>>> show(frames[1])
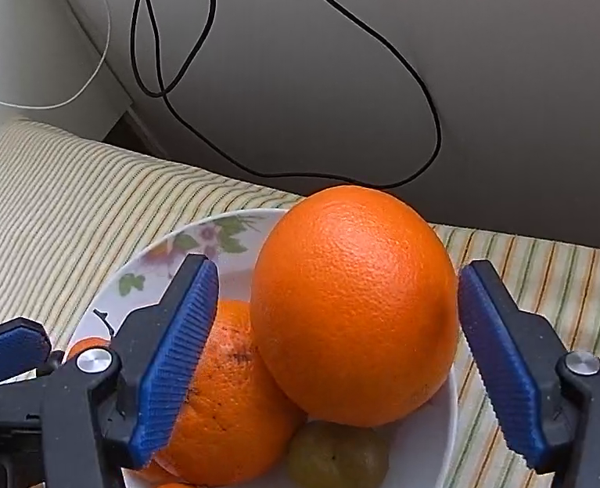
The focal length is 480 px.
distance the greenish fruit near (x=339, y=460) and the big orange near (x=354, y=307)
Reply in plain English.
It comes to 6.8 centimetres.
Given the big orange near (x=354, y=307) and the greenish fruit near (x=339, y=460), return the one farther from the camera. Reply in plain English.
Farther: the greenish fruit
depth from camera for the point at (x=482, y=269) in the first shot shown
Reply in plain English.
Looks like 10.5 centimetres.
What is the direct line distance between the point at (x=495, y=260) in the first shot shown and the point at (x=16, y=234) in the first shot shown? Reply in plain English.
Roughly 33.8 centimetres.
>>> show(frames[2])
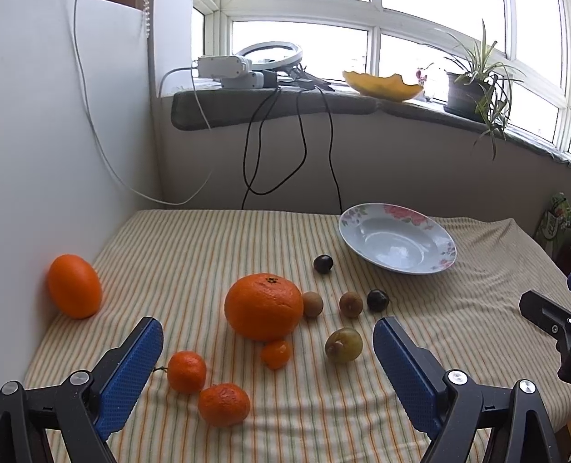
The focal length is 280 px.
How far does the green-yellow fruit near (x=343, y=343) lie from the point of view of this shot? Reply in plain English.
22.3 centimetres, roughly.
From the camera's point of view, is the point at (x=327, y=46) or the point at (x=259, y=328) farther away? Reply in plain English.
the point at (x=327, y=46)
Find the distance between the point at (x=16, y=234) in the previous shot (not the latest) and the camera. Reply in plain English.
33.6 centimetres, roughly.
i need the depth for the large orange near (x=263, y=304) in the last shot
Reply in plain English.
It's roughly 23.1 centimetres from the lens.
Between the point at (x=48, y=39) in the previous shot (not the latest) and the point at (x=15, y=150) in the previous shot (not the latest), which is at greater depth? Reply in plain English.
I'd go with the point at (x=48, y=39) in the previous shot (not the latest).
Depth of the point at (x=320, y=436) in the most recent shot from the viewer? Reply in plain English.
Estimated at 17.3 centimetres.
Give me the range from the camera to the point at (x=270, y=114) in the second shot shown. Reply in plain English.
It's about 51.8 centimetres away.
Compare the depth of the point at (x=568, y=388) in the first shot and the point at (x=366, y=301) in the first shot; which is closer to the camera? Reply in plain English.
The point at (x=568, y=388) in the first shot is the nearer one.
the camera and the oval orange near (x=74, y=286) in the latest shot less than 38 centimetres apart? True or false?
true
